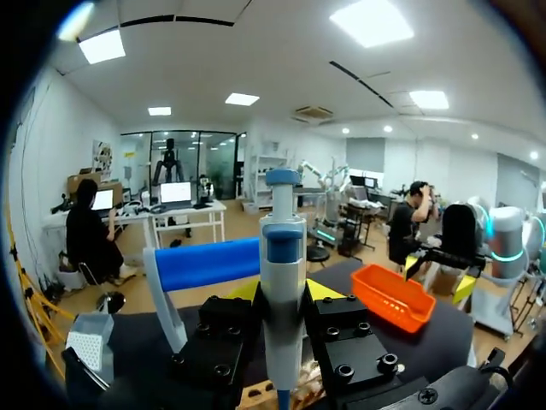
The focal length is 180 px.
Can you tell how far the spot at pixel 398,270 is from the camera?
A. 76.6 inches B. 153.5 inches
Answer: A.
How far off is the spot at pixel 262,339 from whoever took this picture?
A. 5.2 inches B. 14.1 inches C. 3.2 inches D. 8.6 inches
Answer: B.
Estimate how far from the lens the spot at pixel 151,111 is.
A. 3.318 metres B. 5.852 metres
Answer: A.
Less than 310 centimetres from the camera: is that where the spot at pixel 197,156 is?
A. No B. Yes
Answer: A.
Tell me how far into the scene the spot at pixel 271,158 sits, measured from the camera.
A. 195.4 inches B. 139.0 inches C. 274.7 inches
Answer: A.
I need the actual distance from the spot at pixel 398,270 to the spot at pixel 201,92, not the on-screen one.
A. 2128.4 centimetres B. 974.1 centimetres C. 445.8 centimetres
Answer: C.
